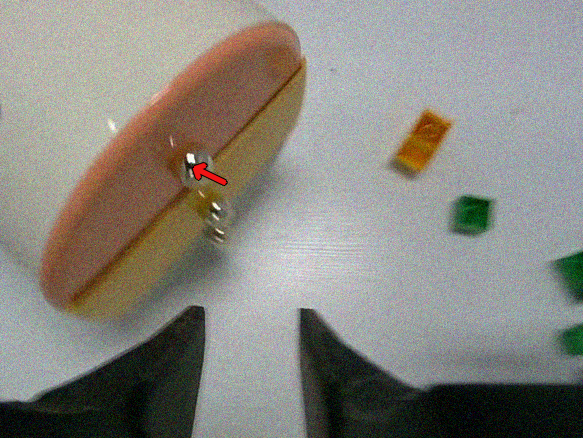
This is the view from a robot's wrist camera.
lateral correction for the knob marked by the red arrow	Left.
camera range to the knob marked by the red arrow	22.6 cm.
